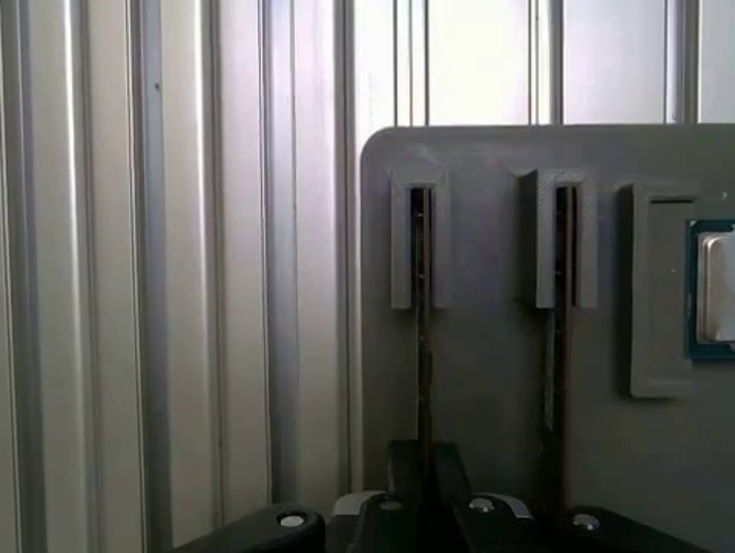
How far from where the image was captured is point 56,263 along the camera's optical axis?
18.5cm

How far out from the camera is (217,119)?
180 millimetres

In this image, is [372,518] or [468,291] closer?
[372,518]

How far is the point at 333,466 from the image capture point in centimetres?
18.3

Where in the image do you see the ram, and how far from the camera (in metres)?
(421, 260), 0.160 metres

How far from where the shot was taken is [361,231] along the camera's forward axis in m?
0.175

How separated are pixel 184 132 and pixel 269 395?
0.270ft

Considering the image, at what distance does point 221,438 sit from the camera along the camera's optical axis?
0.185m

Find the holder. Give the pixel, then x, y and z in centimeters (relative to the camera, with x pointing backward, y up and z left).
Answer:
(545, 245), at (-15.1, 0.8, -4.5)

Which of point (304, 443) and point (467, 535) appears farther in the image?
point (304, 443)

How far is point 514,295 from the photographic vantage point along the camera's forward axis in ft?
0.557

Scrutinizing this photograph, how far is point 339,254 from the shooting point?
0.180 meters

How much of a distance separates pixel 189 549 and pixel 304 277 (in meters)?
0.095

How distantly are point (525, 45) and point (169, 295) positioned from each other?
0.129m

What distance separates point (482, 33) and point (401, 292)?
8.0cm

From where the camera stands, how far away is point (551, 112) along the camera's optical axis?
6.86 inches

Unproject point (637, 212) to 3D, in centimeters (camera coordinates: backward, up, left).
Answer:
(-15.8, 1.7, -7.2)

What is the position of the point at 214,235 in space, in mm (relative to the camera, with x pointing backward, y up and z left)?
(-182, 12, 46)
